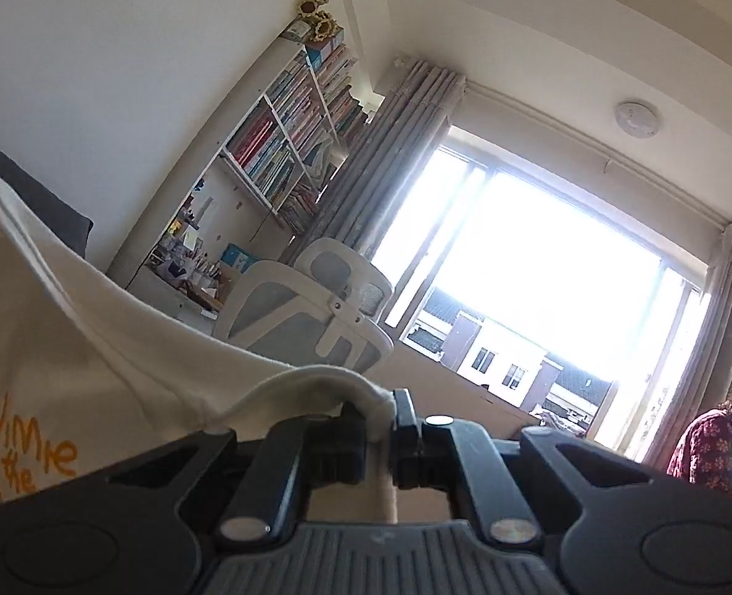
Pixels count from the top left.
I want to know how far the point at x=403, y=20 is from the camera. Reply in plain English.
The distance between the lens and the point at x=403, y=20 is 228cm.

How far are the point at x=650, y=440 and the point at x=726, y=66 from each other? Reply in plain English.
The point at x=650, y=440 and the point at x=726, y=66 are 172cm apart.

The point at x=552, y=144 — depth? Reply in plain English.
Relative to the camera, the point at x=552, y=144 sits at a depth of 243cm.

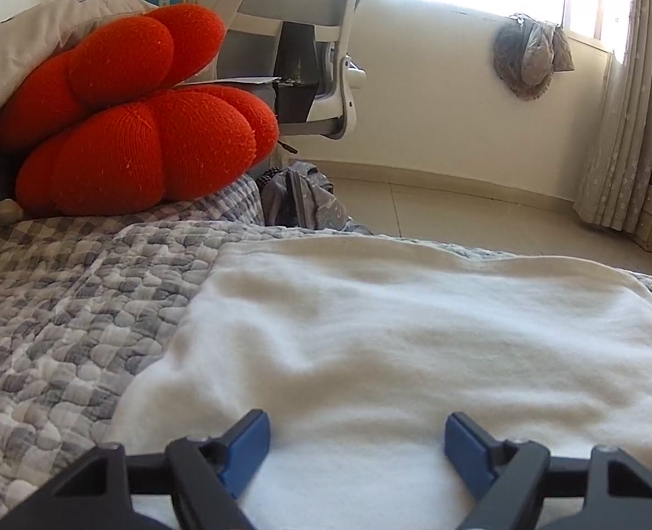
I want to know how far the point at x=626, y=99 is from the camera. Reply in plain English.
The distance between the lens and the point at x=626, y=99 is 157cm.

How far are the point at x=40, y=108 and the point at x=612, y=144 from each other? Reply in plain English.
The point at x=40, y=108 and the point at x=612, y=144 are 228cm apart.

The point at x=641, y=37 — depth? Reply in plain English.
Relative to the camera, the point at x=641, y=37 sits at a depth of 140cm.

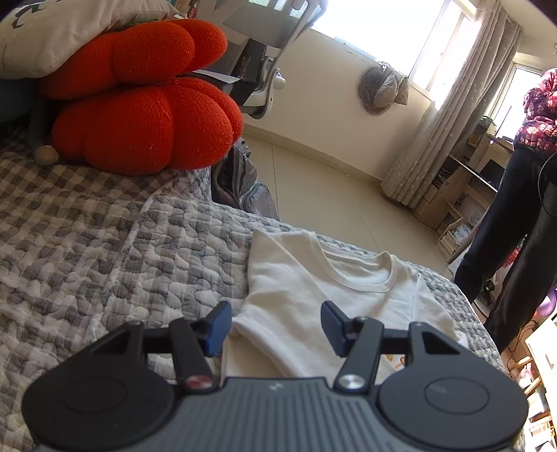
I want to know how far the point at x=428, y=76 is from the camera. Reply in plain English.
The distance between the lens and the point at x=428, y=76 is 169cm.

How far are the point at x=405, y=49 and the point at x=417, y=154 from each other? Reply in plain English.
The point at x=405, y=49 and the point at x=417, y=154 are 99cm apart.

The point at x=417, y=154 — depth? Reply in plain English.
Relative to the camera, the point at x=417, y=154 sits at a depth of 187cm.

